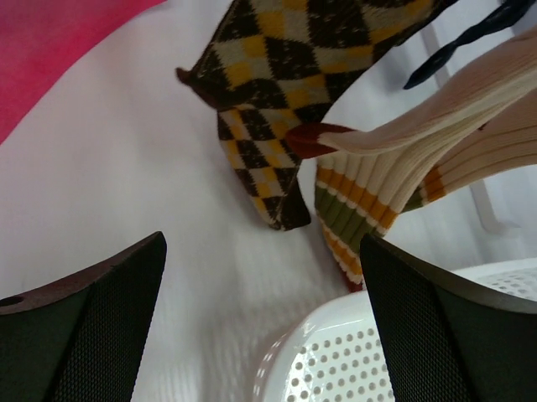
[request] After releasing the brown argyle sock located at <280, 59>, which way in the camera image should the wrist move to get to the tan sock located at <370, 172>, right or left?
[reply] right
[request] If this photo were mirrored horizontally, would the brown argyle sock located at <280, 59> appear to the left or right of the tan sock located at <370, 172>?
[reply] right
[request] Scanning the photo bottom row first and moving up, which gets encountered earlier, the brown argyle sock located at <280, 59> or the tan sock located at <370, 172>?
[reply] the tan sock
